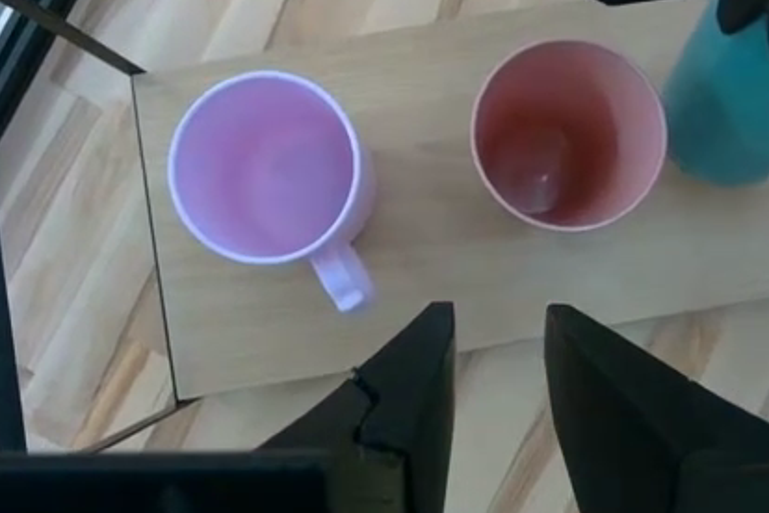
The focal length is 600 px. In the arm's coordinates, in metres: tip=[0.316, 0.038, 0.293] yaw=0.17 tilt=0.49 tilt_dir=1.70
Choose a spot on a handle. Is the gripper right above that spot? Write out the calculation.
Handle: pixel (340, 276)
Where the gripper would land: (455, 314)
Error right in the image ~ -0.057 m
Error up in the image ~ 0.019 m
Image right, in the arm's axes = (cos(yaw), sin(yaw)) = (cos(0.17), sin(0.17)) = (0.986, 0.169)
Image up, in the arm's axes = (-sin(yaw), cos(yaw)) = (-0.169, 0.986)
Move = error right * image right + error up * image up = -0.057 * (0.986, 0.169) + 0.019 * (-0.169, 0.986) = (-0.059, 0.009) m
Target = tip + move = (0.316, 0.038) + (-0.059, 0.009) = (0.257, 0.047) m
Distance to move = sqrt((-0.059)**2 + 0.009**2) = 0.060 m
Lined up (within 0.02 m)? 0.060 >= 0.02, so no
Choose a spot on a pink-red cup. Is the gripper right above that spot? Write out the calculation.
Pink-red cup: pixel (569, 134)
Where the gripper would land: (455, 314)
Error right in the image ~ 0.066 m
Error up in the image ~ 0.104 m
Image right, in the arm's axes = (cos(yaw), sin(yaw)) = (cos(0.17), sin(0.17)) = (0.986, 0.169)
Image up, in the arm's axes = (-sin(yaw), cos(yaw)) = (-0.169, 0.986)
Move = error right * image right + error up * image up = 0.066 * (0.986, 0.169) + 0.104 * (-0.169, 0.986) = (0.048, 0.114) m
Target = tip + move = (0.316, 0.038) + (0.048, 0.114) = (0.364, 0.152) m
Distance to move = sqrt(0.048**2 + 0.114**2) = 0.124 m
Lined up (within 0.02 m)? 0.124 >= 0.02, so no
